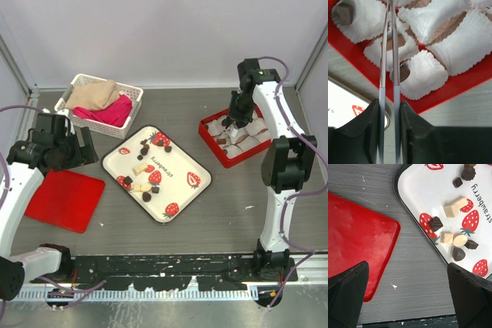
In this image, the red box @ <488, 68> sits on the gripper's right.
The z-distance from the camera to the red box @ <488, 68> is 7.7 inches.
